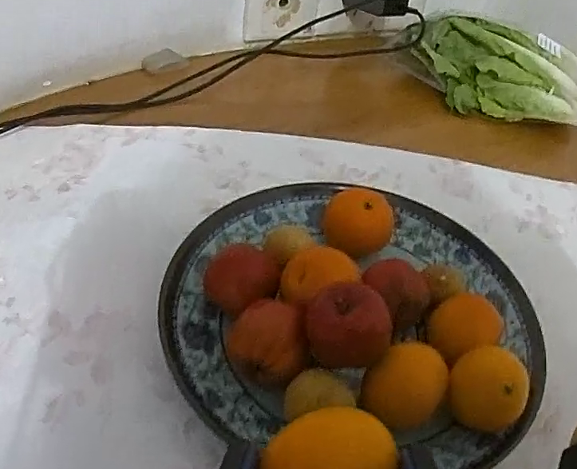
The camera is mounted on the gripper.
- What distance is the spot at column 61, row 270 from the camera at? [inches]
= 9.1
- At which pixel can you see the blue patterned plate, and how far away, in inches? Write 'NOT_FOUND' for anything that's not in the picture.
= column 186, row 296, 8.3 in
